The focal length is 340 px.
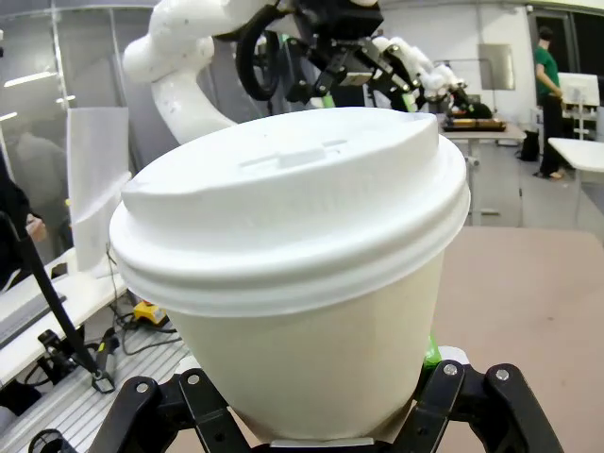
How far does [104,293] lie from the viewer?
0.805 m

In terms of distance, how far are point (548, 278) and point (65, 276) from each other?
4.235ft

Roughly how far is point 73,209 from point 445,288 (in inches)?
29.46

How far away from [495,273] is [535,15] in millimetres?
5851

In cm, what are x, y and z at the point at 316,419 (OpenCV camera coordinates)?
(0.4, 4.8, 8.0)

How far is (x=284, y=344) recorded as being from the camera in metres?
0.063

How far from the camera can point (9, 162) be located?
180.8 cm

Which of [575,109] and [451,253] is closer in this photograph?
[451,253]

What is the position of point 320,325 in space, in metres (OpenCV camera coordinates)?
(0.003, 0.016, 0.061)

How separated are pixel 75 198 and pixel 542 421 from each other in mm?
806

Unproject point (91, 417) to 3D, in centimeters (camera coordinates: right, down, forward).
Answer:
(-43.8, 38.1, 54.5)

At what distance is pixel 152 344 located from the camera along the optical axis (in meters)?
0.756

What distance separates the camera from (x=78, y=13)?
199.0 centimetres

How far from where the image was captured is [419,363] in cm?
8.8

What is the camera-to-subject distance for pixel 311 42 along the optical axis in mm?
304

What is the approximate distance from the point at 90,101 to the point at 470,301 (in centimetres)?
303.6

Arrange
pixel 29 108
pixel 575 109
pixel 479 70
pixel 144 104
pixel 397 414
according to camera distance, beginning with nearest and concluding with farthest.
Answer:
1. pixel 397 414
2. pixel 29 108
3. pixel 144 104
4. pixel 575 109
5. pixel 479 70

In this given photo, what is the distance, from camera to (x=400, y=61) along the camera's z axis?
334 millimetres

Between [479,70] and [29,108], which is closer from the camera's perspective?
[29,108]

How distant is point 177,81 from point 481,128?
1.714 meters

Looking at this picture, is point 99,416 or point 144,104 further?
point 144,104

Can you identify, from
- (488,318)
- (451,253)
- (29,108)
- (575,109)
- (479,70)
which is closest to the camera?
(488,318)

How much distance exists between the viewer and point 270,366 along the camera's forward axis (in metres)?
0.068
